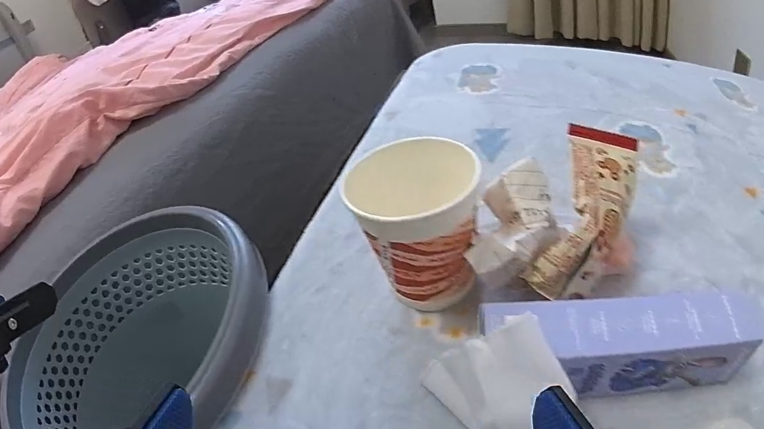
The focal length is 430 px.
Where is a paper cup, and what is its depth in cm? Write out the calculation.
Location: (411, 193)
Edges: (390, 143), (471, 287)
Size in pixels = √((471 - 390)² + (287 - 143)²) = 165 px
Actual size ≈ 9.5 cm
Distance = focal length × actual size / size in pixels = 430 × 9.5 / 165 = 24.8 cm
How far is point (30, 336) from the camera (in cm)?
31.3
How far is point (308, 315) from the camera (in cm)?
27.0
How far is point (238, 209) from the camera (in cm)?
57.2
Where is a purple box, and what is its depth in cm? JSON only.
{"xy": [628, 345], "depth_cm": 16.2}
